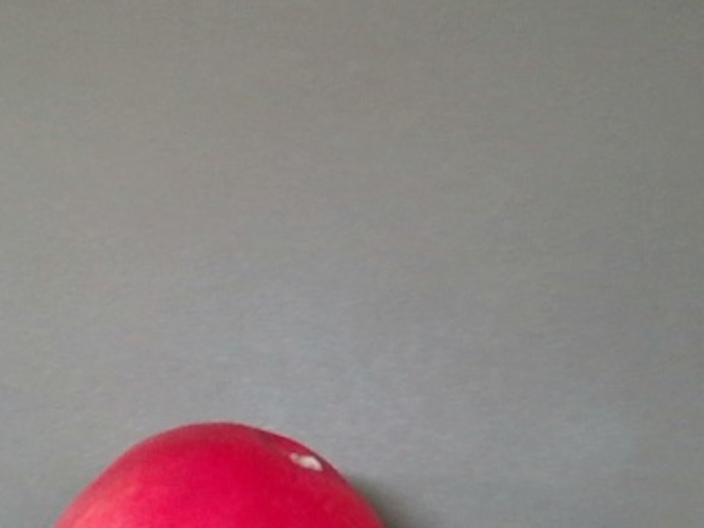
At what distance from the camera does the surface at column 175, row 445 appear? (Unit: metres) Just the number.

0.142

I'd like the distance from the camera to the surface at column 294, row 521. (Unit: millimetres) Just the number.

130

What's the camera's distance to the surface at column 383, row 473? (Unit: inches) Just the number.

7.5

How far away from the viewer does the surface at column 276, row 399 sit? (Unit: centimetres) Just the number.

20.3

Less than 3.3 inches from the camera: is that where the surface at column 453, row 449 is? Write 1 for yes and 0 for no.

0

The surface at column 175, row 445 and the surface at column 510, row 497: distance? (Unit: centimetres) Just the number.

8.5

